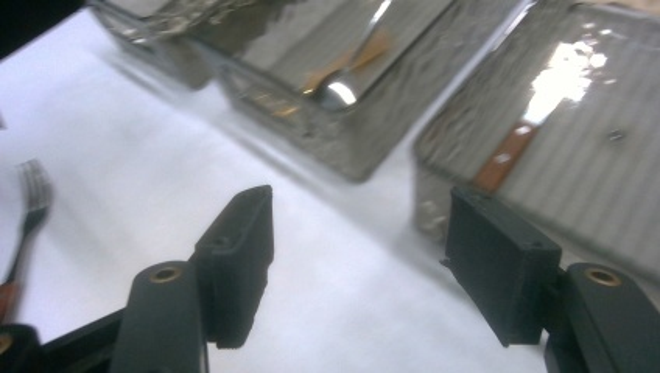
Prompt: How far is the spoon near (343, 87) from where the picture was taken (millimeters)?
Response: 268

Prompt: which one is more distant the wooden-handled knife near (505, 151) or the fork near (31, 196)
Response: fork

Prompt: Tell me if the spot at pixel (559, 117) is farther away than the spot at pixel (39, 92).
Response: No.

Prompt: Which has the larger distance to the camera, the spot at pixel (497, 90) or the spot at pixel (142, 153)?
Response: spot at pixel (142, 153)

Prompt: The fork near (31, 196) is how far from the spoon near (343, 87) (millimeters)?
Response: 282

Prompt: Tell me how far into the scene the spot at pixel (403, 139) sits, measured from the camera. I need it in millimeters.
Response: 249

